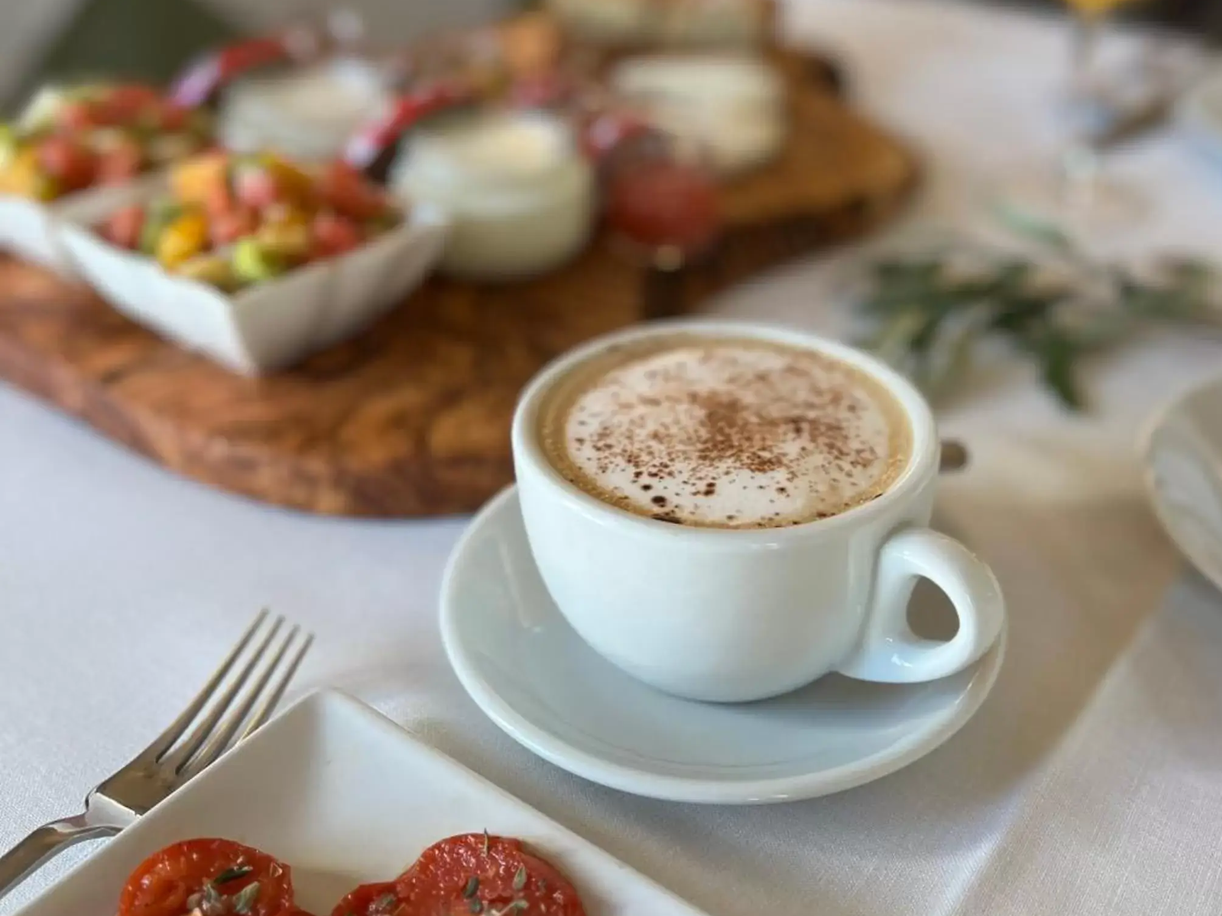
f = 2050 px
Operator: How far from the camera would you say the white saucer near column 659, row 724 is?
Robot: ~51.1 cm
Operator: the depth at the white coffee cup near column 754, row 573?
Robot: ~48.6 cm
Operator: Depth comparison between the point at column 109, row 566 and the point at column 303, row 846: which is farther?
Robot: the point at column 109, row 566
